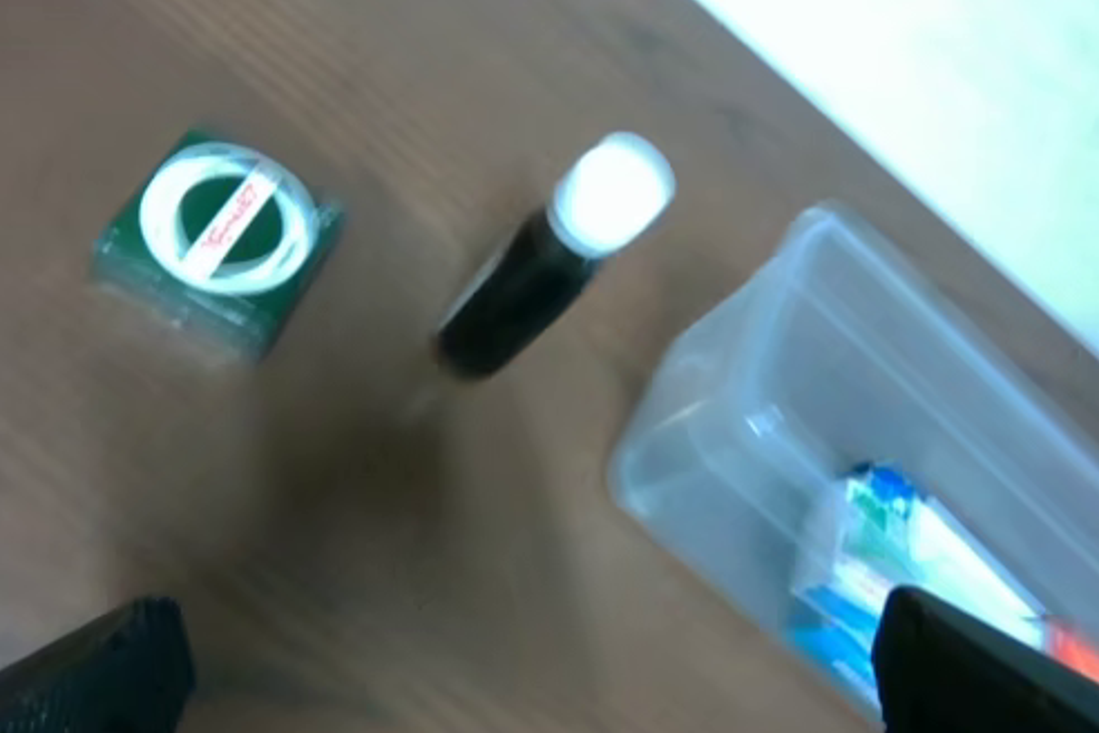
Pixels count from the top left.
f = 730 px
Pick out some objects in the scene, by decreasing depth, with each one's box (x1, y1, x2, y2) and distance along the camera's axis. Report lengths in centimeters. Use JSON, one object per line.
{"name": "blue and white package", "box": [791, 465, 1048, 704], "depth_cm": 26.8}
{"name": "green box", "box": [94, 130, 344, 358], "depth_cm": 25.7}
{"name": "black bottle with white cap", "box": [436, 132, 675, 380], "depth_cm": 23.2}

